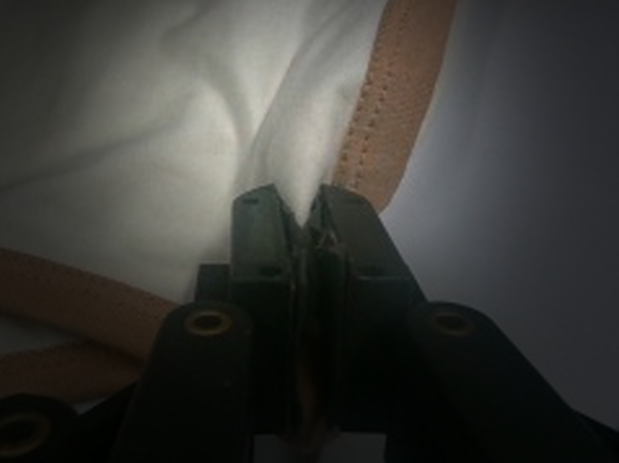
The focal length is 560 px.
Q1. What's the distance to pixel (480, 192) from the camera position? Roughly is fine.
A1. 12 cm

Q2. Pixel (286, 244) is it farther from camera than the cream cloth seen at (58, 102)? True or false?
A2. false

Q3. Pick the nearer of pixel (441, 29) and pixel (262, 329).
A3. pixel (262, 329)

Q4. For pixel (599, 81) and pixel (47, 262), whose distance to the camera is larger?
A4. pixel (599, 81)

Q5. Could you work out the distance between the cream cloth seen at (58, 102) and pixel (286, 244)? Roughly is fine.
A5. 6 cm

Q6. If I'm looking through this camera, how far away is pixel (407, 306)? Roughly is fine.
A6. 8 cm

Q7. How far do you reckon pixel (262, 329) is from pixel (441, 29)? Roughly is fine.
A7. 8 cm

